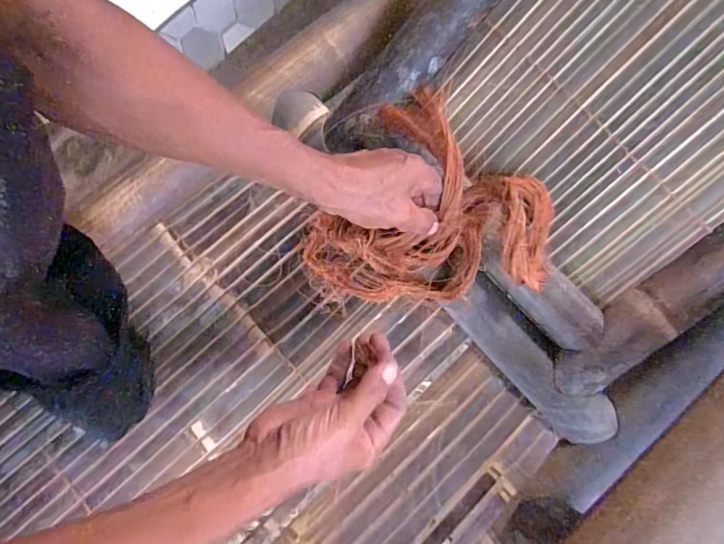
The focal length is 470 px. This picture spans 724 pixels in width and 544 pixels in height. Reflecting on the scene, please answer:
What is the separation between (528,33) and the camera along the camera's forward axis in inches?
17.89

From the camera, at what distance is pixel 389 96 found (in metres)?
0.49

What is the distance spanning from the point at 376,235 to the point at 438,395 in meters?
0.18

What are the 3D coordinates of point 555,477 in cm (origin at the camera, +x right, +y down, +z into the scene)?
(19.1, 20.4, 47.0)

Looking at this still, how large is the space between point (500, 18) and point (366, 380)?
1.193 feet

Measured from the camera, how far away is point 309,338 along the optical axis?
0.50 meters

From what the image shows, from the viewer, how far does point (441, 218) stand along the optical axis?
46.7 cm

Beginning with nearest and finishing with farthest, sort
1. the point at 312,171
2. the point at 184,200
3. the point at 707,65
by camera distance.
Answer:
the point at 312,171
the point at 707,65
the point at 184,200

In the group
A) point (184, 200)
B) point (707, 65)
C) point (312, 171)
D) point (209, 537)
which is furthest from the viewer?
point (184, 200)

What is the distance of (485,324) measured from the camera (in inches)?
19.49

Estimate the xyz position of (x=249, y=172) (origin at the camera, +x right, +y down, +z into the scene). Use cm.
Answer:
(-8.9, -7.9, 37.4)

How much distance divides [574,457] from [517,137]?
0.33 metres

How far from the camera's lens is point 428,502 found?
1.529 ft

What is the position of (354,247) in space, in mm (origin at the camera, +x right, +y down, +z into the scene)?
(-7, -25, 489)

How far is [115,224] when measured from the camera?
0.50m

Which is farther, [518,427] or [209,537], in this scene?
[518,427]

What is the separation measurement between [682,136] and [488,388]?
11.69 inches

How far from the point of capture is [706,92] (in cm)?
41.6

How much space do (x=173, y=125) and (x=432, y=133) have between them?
0.25 meters

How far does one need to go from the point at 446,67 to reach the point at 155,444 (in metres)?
0.48

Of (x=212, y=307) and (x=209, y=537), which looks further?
(x=212, y=307)

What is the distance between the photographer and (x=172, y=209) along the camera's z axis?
519 millimetres
